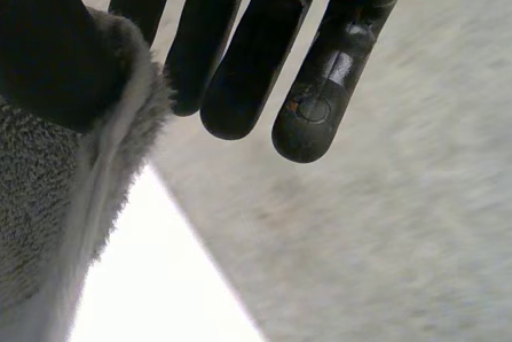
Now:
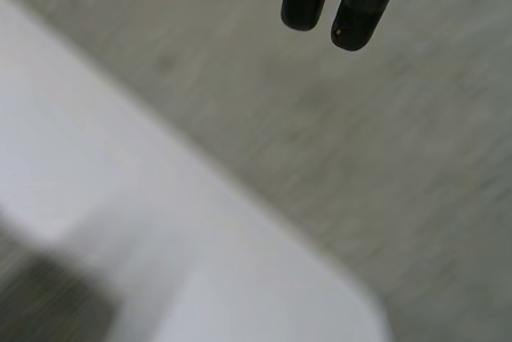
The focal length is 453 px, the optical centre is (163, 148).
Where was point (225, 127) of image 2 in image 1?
[205, 188]
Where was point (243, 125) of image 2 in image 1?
[221, 192]
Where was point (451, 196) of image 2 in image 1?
[385, 314]
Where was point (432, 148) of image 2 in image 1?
[380, 266]
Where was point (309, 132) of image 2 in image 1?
[277, 217]
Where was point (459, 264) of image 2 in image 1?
out of view
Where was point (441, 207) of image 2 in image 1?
[374, 320]
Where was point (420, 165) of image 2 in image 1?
[366, 278]
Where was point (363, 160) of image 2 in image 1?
[317, 256]
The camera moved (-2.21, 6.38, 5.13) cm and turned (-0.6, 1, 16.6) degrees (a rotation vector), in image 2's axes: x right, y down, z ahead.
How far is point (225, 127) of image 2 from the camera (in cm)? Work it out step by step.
Match in image 1: (205, 188)
Lens distortion: small
With the camera's turn undone = (205, 188) rotated by (0.6, -1, -16.6) degrees = (206, 171)
Parallax in y = 171 - 127 = 44 px
Pixels from centre = 171 - 148 = 23 px
Depth = (focal length * move down - pixels from centre * move ahead) / parallax = (453 * 6.38 - 23 * 5.13) / 44 = (2890.14 - 117.99) / 44 = 2772.15 / 44 = 63.0 cm
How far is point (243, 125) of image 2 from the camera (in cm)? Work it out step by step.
Match in image 1: (221, 192)
Lens distortion: small
With the camera's turn undone = (221, 192) rotated by (0.6, -1, -16.6) degrees = (222, 170)
Parallax in y = 170 - 125 = 45 px
Pixels from centre = 170 - 148 = 22 px
Depth = (focal length * move down - pixels from centre * move ahead) / parallax = (453 * 6.38 - 22 * 5.13) / 45 = (2890.14 - 112.86) / 45 = 2777.28 / 45 = 61.7 cm
